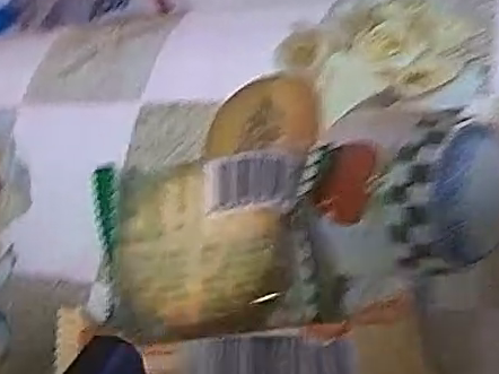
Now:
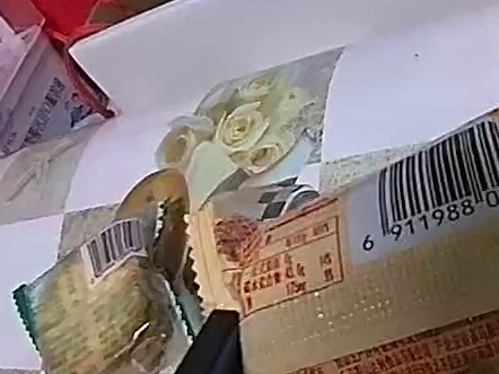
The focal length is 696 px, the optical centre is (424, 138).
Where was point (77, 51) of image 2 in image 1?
out of view
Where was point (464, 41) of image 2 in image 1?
out of view
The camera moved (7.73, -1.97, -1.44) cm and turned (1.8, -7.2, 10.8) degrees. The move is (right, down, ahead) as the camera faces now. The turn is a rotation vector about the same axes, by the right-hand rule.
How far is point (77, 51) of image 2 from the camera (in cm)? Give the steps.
Same point in image 1: out of view, so can't triangulate
Estimated depth ≈ 30.3 cm
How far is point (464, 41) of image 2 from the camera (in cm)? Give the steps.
Same point in image 1: out of view, so can't triangulate
Estimated depth ≈ 22.9 cm
